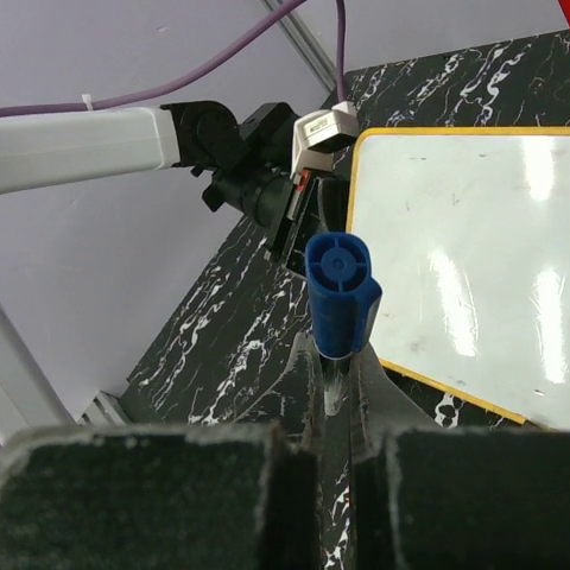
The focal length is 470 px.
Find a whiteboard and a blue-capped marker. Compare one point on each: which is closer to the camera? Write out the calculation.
Whiteboard: at (548, 258), depth ~ 31.9 cm
Blue-capped marker: at (344, 291), depth ~ 9.7 cm
Comparison: 9.7 < 31.9
Closer: blue-capped marker
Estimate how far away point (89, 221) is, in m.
0.716
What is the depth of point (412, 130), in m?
0.386
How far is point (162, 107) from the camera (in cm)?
41.5
